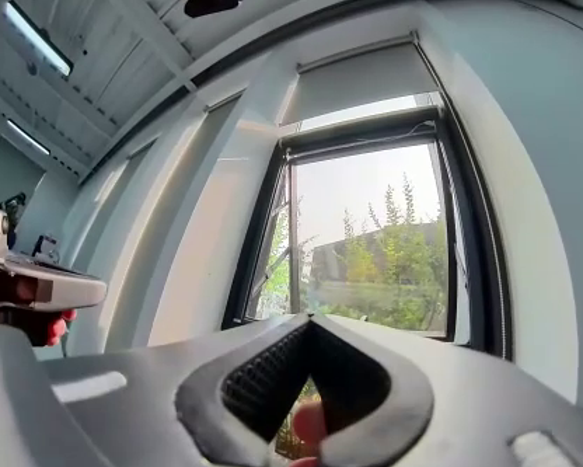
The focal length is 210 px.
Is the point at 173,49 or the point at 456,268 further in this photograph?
the point at 173,49

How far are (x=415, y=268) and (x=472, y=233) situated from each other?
1.093 ft

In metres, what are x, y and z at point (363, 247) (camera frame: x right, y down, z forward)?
(0.289, 0.060, 0.828)

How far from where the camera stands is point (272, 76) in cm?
88.8

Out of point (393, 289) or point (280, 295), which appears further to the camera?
point (280, 295)

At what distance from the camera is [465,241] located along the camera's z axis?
42.9 cm

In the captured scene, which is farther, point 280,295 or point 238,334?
point 280,295

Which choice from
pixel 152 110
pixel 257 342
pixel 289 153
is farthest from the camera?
pixel 152 110

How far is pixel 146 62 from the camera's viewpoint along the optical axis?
1456mm

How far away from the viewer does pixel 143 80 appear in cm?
165.2

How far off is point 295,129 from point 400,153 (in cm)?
48.0

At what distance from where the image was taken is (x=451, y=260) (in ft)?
2.061

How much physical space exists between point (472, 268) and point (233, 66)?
1.774 metres

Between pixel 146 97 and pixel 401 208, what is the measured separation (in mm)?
2703

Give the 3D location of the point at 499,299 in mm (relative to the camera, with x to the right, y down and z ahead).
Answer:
(418, 147, 317)

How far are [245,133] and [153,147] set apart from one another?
1.026 meters

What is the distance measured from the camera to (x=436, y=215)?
682 millimetres

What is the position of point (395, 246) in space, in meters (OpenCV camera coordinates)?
(0.401, 0.054, 0.767)

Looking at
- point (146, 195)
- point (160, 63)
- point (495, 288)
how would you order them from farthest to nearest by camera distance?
point (160, 63) > point (146, 195) > point (495, 288)

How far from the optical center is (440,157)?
2.113 ft

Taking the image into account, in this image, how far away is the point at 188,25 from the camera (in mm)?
1164

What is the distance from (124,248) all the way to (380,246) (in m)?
1.336

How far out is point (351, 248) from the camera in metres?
0.855
